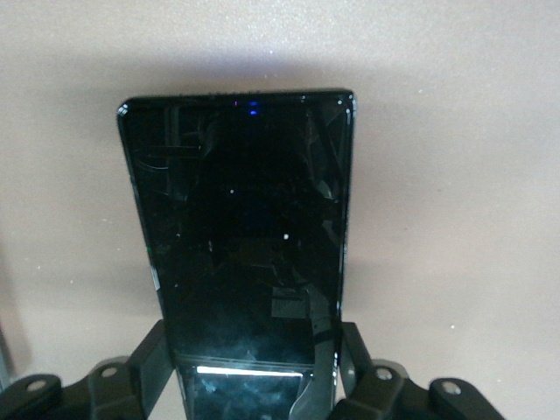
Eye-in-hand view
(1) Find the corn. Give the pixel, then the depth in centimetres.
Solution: I don't see any corn in this image.
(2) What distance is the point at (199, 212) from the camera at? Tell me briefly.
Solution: 11.0 cm or so.
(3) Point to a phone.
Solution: (241, 228)
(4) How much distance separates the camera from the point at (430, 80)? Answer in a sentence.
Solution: I'd estimate 13.8 cm.
